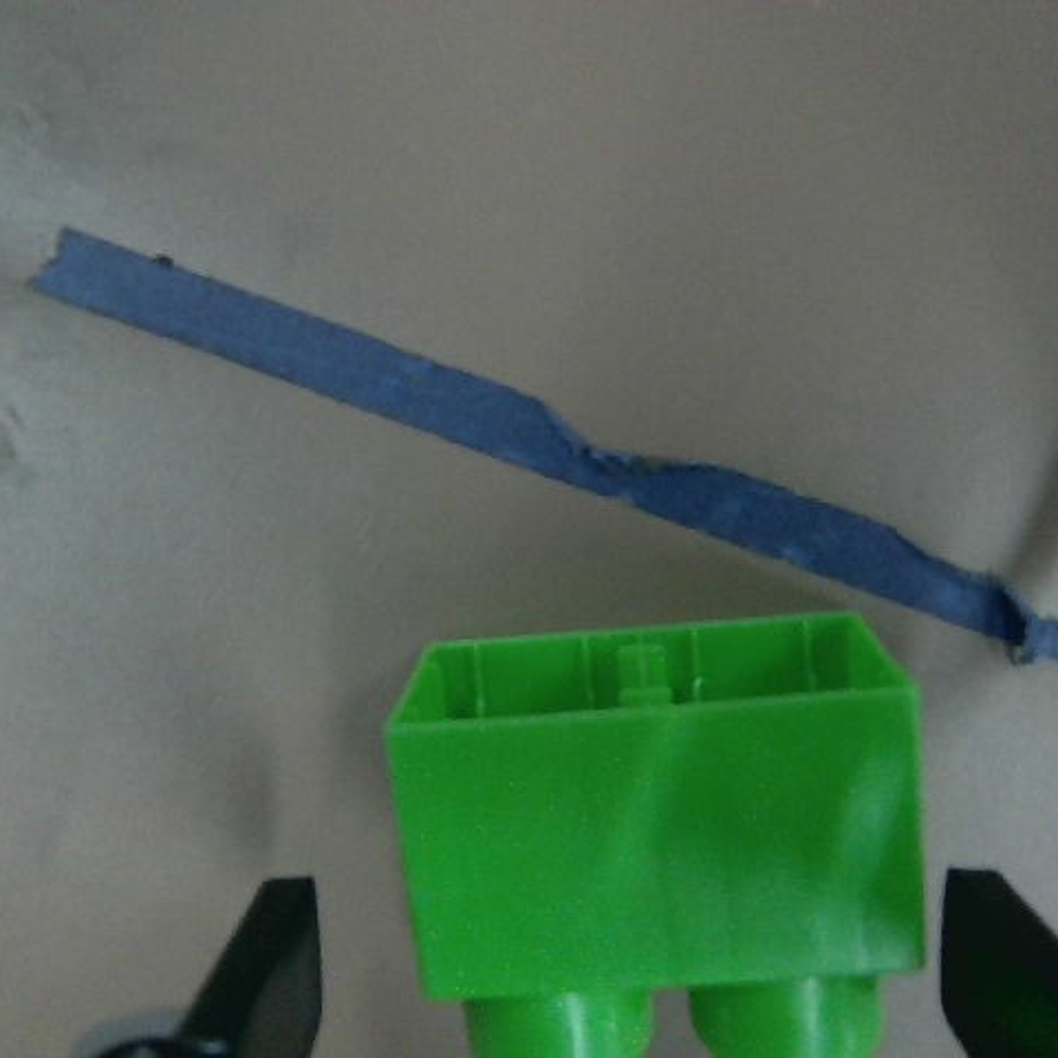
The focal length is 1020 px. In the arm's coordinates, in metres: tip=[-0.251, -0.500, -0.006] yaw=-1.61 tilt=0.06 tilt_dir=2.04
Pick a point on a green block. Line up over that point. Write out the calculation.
Green block: pixel (644, 810)
Where the gripper would land: (626, 905)
Gap right in the image ≈ 0.002 m
Gap up in the image ≈ 0.030 m
Image right, in the arm's axes = (cos(yaw), sin(yaw)) = (cos(-1.61), sin(-1.61)) = (-0.039, -0.999)
Image up, in the arm's axes = (-sin(yaw), cos(yaw)) = (0.999, -0.039)
Move = gap right × image right + gap up × image up = 0.002 × (-0.039, -0.999) + 0.030 × (0.999, -0.039) = (0.030, -0.003) m
Target = tip + move = (-0.251, -0.500) + (0.030, -0.003) = (-0.221, -0.503) m
Distance to move = √(0.030² + (-0.003)²) = 0.030 m
Lined up already (within 0.02 m)? 0.030 ≥ 0.02, so no
